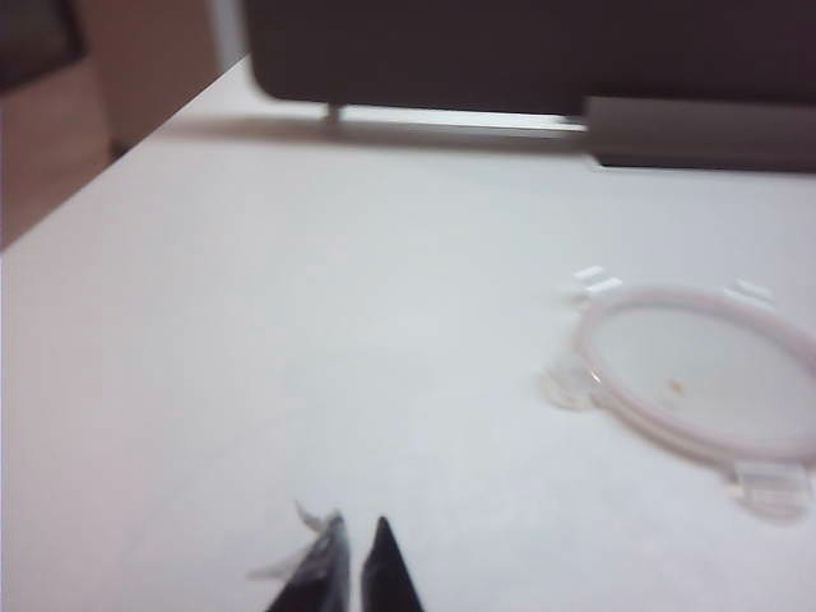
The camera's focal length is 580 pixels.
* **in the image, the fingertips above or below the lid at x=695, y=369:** below
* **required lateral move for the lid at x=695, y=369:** right
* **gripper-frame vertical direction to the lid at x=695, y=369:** down
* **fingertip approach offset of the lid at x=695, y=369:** 22.4 centimeters
